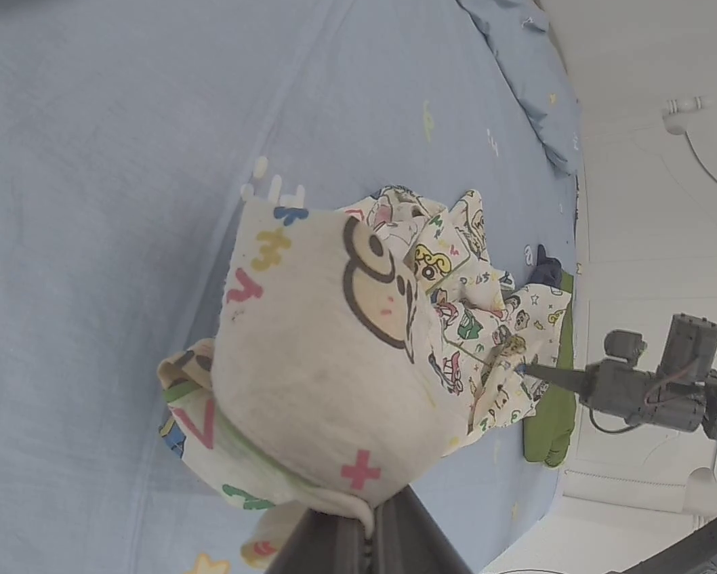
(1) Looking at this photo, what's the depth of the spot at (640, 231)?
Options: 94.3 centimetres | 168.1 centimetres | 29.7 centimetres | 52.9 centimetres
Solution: 94.3 centimetres
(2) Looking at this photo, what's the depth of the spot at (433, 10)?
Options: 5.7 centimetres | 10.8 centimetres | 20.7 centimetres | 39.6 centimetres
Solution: 39.6 centimetres
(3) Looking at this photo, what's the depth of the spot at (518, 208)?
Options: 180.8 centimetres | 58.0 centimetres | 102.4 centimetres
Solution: 58.0 centimetres
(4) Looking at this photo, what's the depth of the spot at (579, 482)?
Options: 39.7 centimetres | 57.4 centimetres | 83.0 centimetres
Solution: 83.0 centimetres
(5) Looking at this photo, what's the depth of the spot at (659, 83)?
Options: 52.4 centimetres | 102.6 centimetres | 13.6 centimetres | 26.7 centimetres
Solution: 102.6 centimetres
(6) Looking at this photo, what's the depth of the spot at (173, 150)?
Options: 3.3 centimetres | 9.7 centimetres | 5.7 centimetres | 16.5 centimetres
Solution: 16.5 centimetres
